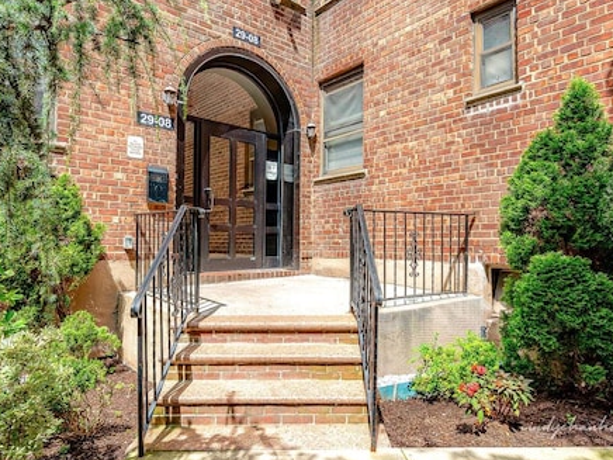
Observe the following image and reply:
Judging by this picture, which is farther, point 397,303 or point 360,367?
point 397,303

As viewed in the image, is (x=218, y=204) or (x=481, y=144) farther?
(x=218, y=204)

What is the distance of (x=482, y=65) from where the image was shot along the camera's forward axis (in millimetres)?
4611

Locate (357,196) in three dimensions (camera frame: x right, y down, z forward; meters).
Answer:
(0.80, -0.53, 6.01)

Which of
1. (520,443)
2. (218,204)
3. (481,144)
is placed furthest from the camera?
(218,204)

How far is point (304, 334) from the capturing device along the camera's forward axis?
3300mm

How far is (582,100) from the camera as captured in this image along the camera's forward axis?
331 centimetres

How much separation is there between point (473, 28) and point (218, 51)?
3477 mm

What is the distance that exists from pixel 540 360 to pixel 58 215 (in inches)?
175

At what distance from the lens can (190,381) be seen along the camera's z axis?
3001 mm

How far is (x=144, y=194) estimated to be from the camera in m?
5.01

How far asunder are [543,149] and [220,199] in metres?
4.36

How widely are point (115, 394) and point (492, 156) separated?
4483 mm

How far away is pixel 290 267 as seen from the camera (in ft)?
21.6

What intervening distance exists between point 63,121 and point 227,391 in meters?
3.59

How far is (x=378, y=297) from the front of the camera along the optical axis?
2.43m

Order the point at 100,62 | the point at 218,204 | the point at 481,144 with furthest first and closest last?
1. the point at 218,204
2. the point at 481,144
3. the point at 100,62

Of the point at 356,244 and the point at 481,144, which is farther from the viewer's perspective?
the point at 481,144

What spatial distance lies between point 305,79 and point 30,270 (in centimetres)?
500

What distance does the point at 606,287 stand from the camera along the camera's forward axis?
3.03 metres

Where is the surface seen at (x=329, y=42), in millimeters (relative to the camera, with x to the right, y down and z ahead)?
(403, -3193, 6552)

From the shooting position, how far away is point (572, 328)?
302 centimetres

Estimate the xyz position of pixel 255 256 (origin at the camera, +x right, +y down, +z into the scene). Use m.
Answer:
(-0.82, 0.42, 6.32)
